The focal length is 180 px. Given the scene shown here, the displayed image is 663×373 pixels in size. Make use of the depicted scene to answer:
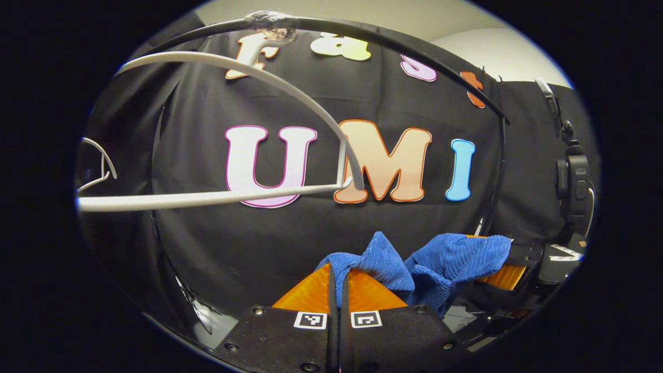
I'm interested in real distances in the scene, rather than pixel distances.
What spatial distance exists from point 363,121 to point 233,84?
1.818 ft

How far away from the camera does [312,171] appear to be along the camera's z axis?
0.592m

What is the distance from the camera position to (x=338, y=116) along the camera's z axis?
1.824 ft

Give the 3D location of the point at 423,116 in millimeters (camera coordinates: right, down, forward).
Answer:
(361, -317, 579)

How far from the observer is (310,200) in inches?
22.78

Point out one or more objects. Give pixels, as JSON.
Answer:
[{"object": "rail", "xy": [382, 36]}, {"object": "blue cloth", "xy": [426, 265]}]

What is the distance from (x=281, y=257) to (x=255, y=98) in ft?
2.211

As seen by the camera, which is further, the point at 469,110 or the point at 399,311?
the point at 469,110

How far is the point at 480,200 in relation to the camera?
0.627m

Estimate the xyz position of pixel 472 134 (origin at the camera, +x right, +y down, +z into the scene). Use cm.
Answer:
(68.0, -28.7, 61.3)

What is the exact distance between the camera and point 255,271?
0.556 meters

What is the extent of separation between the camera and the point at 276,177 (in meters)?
0.585

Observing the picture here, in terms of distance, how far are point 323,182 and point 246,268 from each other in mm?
480

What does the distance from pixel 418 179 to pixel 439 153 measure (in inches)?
6.45

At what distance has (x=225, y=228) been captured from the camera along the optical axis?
0.539 metres

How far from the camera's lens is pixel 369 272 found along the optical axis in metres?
0.120

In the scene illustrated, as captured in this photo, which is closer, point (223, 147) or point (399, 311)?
point (399, 311)

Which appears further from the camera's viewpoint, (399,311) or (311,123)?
(311,123)
